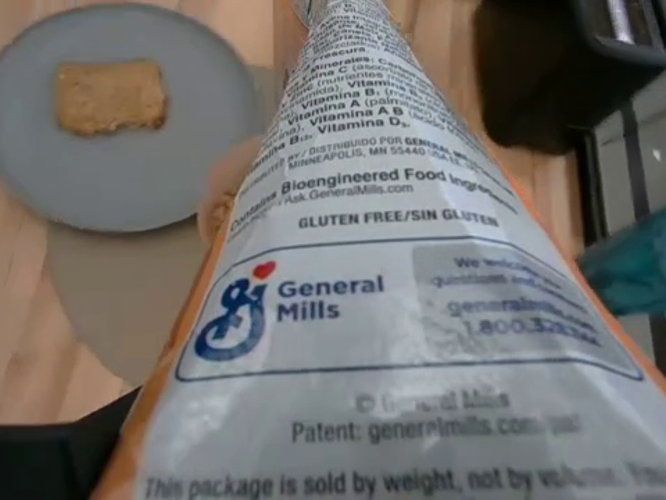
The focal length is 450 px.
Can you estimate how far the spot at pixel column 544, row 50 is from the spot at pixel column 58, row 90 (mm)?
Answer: 501 millimetres
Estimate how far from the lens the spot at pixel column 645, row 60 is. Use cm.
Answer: 45.0 centimetres
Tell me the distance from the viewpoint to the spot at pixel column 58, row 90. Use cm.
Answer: 43.7 centimetres
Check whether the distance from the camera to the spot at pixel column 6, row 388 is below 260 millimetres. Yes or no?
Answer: no
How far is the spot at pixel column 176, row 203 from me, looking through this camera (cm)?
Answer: 43.6 centimetres
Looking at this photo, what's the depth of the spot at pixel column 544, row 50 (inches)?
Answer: 19.0 inches
